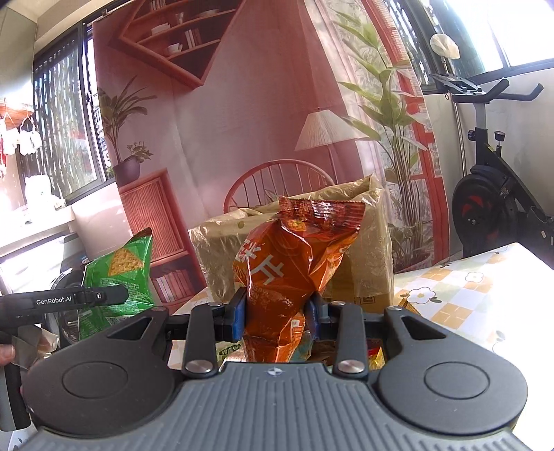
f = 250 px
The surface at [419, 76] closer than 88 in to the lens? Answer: Yes
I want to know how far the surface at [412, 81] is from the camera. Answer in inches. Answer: Approx. 32.2 in
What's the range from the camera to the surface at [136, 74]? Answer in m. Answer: Approx. 0.705 m
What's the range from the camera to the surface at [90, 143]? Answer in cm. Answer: Approx. 113.4 cm
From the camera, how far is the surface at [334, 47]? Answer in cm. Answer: Approx. 76.9 cm
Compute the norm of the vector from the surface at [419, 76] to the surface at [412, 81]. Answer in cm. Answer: Approx. 69.1 cm
